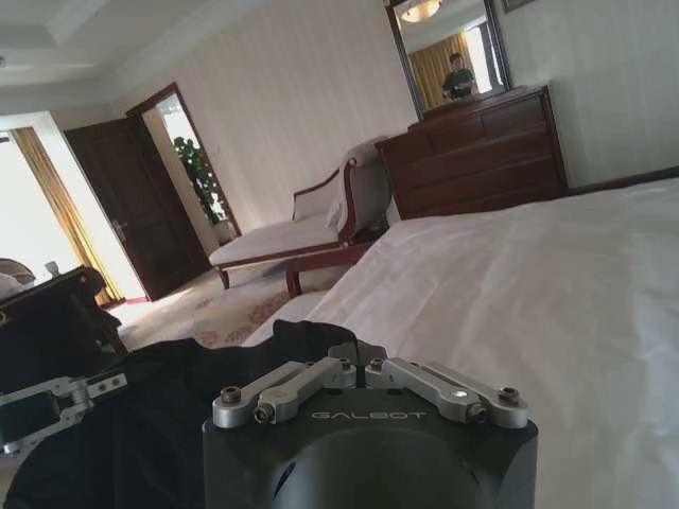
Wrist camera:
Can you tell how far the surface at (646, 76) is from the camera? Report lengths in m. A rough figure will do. 2.55 m.
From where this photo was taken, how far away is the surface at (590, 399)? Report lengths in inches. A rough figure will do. 21 in.
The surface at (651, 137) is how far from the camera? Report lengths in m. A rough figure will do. 2.65 m.
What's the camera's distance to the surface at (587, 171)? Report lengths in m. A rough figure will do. 2.90 m.
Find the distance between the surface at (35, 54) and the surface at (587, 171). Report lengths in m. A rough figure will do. 4.40 m.
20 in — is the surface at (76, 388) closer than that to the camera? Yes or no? Yes.
